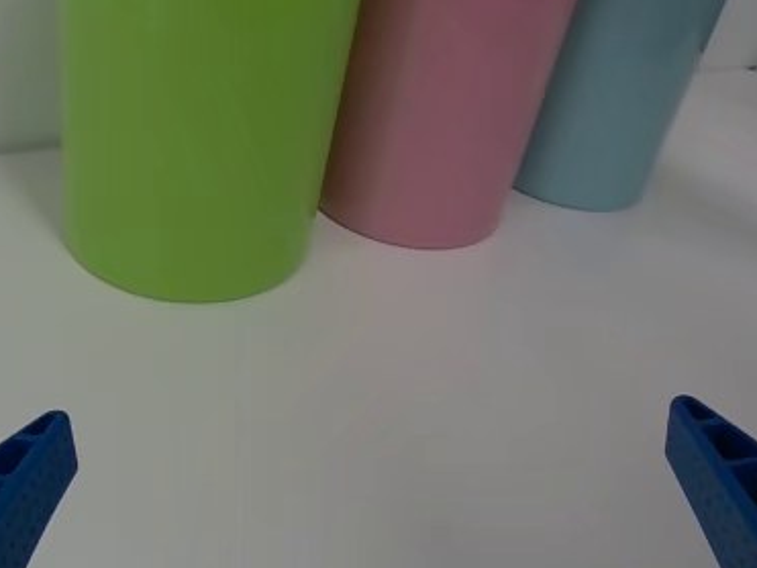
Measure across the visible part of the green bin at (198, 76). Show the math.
Physical size ≈ 13.6 cm
Edges: (63, 39), (338, 100)
Size in the image = √((338 − 63)² + (100 − 39)²) = 282 px
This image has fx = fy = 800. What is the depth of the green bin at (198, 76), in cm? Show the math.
Depth = focal length × physical size ÷ size in the image = 800 × 13.6 ÷ 282 = 38.6 cm
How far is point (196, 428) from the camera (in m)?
0.352
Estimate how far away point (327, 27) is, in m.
0.382
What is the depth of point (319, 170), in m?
0.445
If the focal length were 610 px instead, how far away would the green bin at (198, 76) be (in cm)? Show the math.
Depth = focal length × physical size ÷ size in the image = 610 × 13.6 ÷ 282 = 29.4 cm
